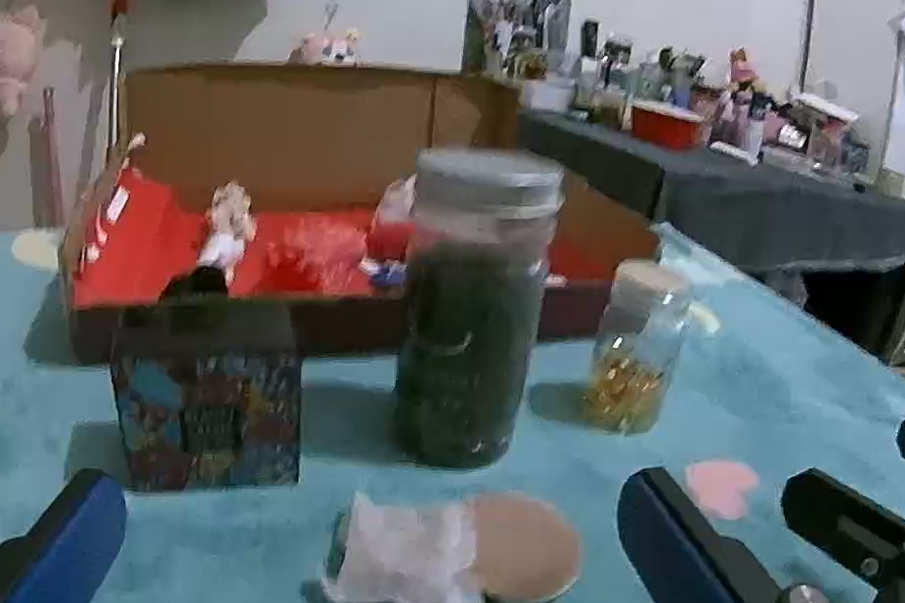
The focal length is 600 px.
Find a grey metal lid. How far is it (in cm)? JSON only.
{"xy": [512, 186], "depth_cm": 19.9}
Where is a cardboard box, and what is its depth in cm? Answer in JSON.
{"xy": [311, 137], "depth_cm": 52.3}
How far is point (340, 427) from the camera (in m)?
0.270
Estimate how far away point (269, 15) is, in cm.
122.6
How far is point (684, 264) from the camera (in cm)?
52.3
